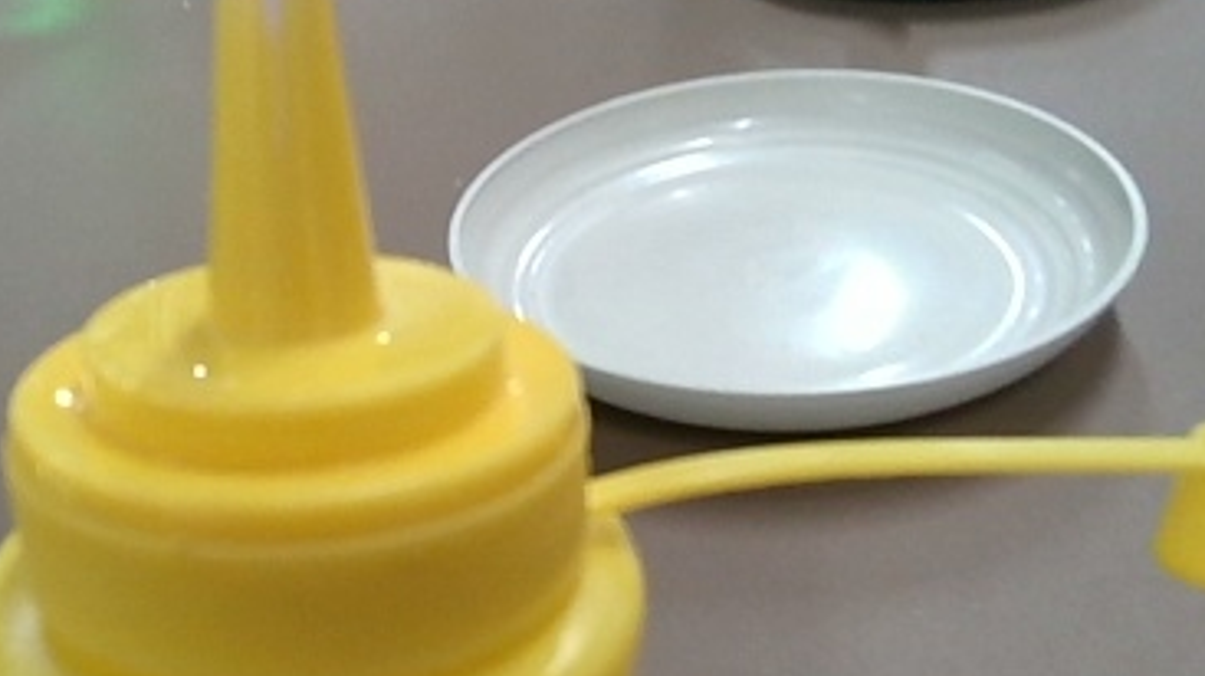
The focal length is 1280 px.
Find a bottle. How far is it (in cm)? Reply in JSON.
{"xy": [306, 618], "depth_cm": 7.2}
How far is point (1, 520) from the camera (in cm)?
35.0
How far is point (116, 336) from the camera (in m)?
0.08
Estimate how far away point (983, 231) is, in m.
0.39
